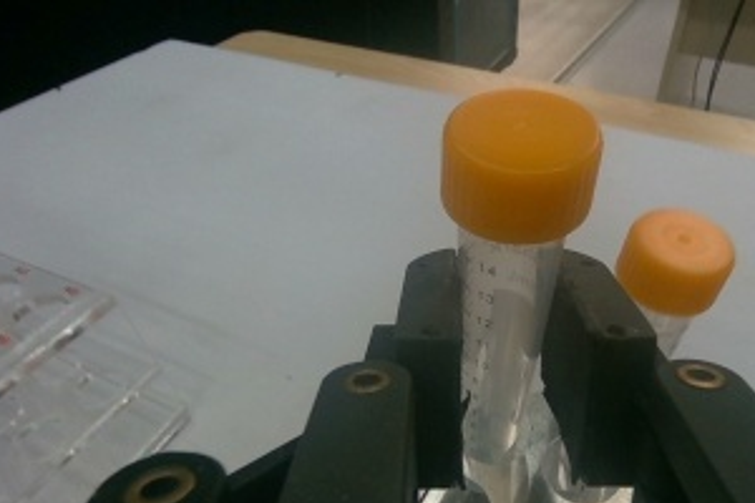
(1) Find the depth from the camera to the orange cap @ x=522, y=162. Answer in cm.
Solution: 5.7 centimeters.
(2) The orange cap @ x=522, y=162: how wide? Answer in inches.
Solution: 0.7 inches.
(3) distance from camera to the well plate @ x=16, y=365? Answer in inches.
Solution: 6.1 inches.
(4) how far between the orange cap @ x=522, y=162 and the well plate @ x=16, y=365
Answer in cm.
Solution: 17.1 centimeters.
